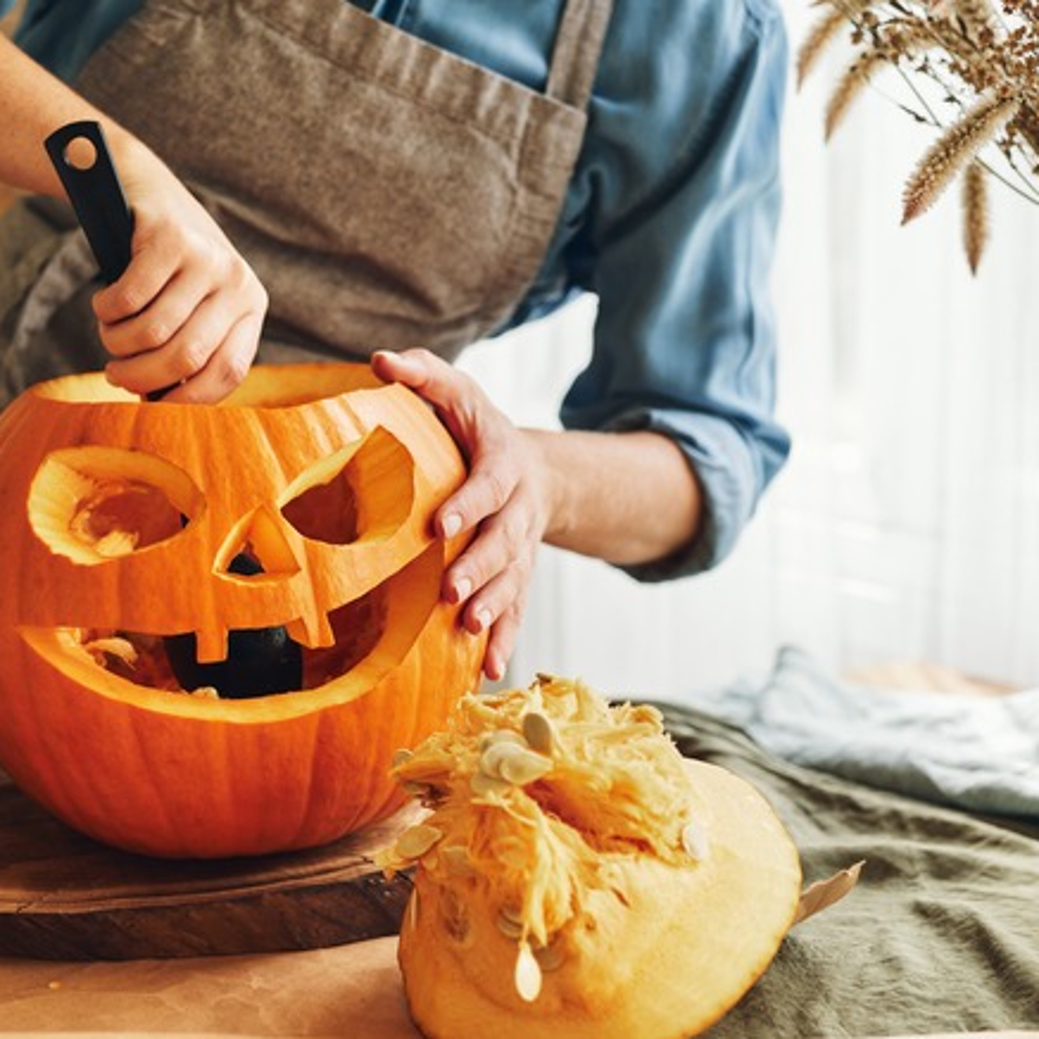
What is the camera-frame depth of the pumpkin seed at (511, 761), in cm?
67.6
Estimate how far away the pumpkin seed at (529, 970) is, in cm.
66.2
